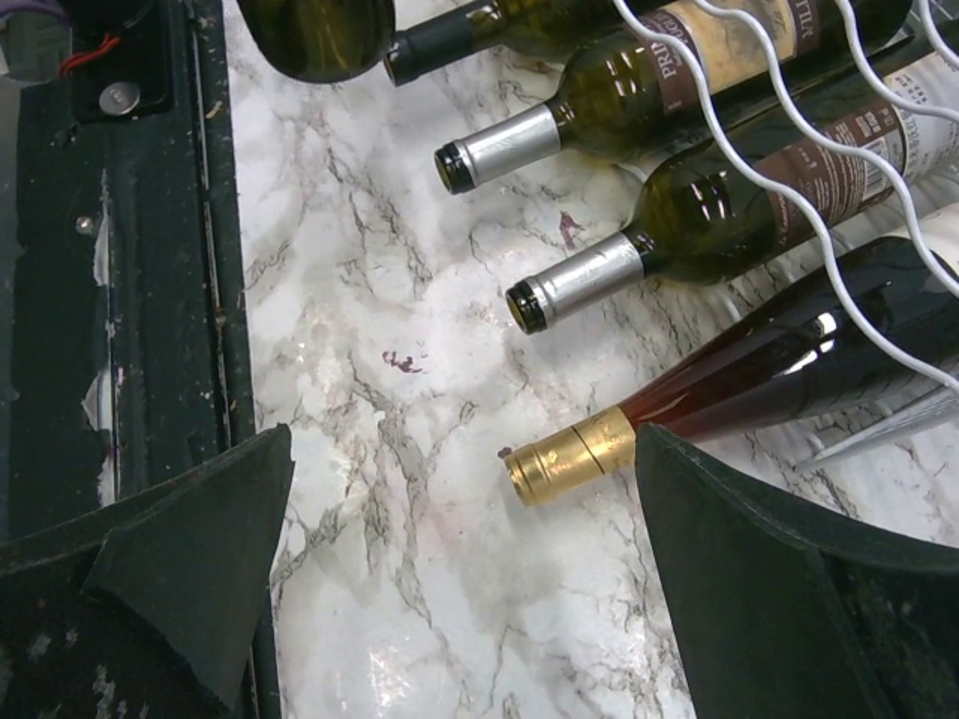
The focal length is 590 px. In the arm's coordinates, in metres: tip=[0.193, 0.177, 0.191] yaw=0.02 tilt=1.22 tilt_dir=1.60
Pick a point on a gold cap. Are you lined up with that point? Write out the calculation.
Gold cap: at (594, 448)
Where the gripper would land if lowered straight down: (488, 512)
Offset right in the image ≈ 0.052 m
Offset up in the image ≈ 0.024 m
Image right, in the arm's axes = (cos(yaw), sin(yaw)) = (cos(0.02), sin(0.02)) = (1.000, 0.020)
Image up, in the arm's axes = (-sin(yaw), cos(yaw)) = (-0.020, 1.000)
Move = offset right × image right + offset up × image up = 0.052 × (1.000, 0.020) + 0.024 × (-0.020, 1.000) = (0.052, 0.025) m
Goal = tip + move = (0.193, 0.177) + (0.052, 0.025) = (0.245, 0.202) m
Length of the move = √(0.052² + 0.025²) = 0.058 m
Lined up (within 0.02 m)? 0.058 ≥ 0.02, so no
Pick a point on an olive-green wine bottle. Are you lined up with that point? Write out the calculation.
Olive-green wine bottle: at (705, 225)
Where the gripper would land if lowered straight down: (488, 512)
Offset right in the image ≈ 0.114 m
Offset up in the image ≈ 0.132 m
Image right, in the arm's axes = (cos(yaw), sin(yaw)) = (cos(0.02), sin(0.02)) = (1.000, 0.020)
Image up, in the arm's axes = (-sin(yaw), cos(yaw)) = (-0.020, 1.000)
Move = offset right × image right + offset up × image up = 0.114 × (1.000, 0.020) + 0.132 × (-0.020, 1.000) = (0.111, 0.134) m
Goal = tip + move = (0.193, 0.177) + (0.111, 0.134) = (0.304, 0.311) m
Length of the move = √(0.111² + 0.134²) = 0.174 m
Lined up (within 0.02 m)? 0.174 ≥ 0.02, so no
